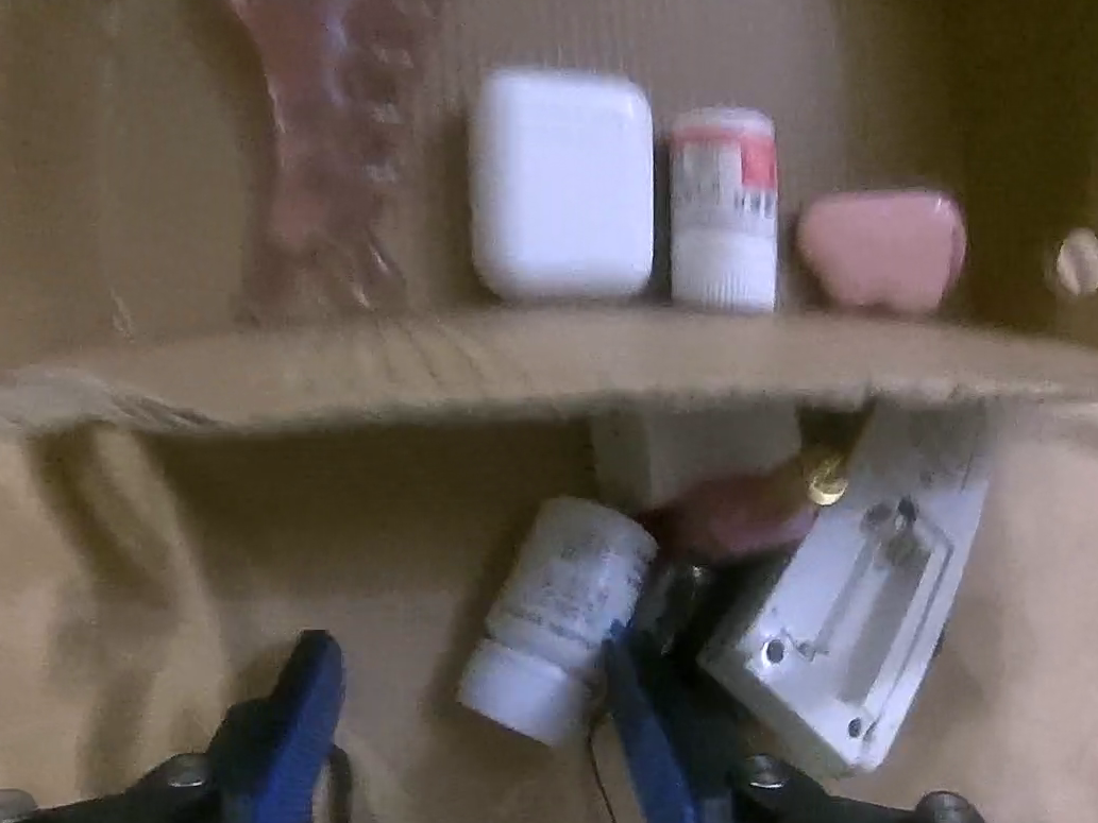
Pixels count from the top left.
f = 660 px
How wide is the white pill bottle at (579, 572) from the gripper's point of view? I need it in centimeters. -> about 2.2 cm
